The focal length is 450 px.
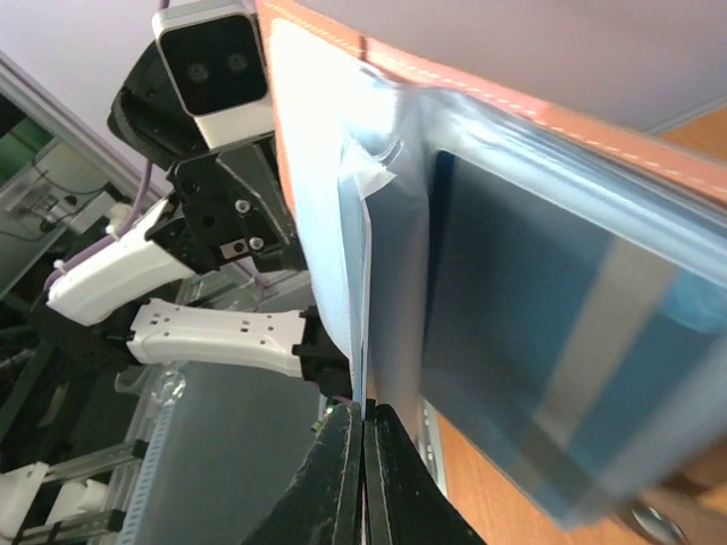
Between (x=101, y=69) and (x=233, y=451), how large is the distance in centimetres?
56.7

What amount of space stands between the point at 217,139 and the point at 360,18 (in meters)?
0.406

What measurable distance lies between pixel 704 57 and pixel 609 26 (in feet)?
0.475

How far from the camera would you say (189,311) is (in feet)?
1.663

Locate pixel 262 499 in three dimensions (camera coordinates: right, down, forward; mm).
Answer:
(-128, 302, 583)

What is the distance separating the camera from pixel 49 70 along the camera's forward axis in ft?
1.952

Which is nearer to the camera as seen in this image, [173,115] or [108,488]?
[173,115]

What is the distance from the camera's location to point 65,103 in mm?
627

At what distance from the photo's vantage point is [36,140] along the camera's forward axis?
2.464 feet

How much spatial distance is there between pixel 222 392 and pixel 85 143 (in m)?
0.444

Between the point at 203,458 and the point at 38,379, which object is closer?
the point at 203,458

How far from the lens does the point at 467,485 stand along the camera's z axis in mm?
454

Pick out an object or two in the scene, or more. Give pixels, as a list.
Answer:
- holder (489, 85)

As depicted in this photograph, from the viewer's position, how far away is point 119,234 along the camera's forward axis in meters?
0.410

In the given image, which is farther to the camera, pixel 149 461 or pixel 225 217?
pixel 149 461

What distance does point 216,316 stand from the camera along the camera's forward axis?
0.505 m

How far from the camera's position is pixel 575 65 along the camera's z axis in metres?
0.589

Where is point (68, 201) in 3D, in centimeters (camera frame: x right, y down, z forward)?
(-53.1, -12.3, 80.5)
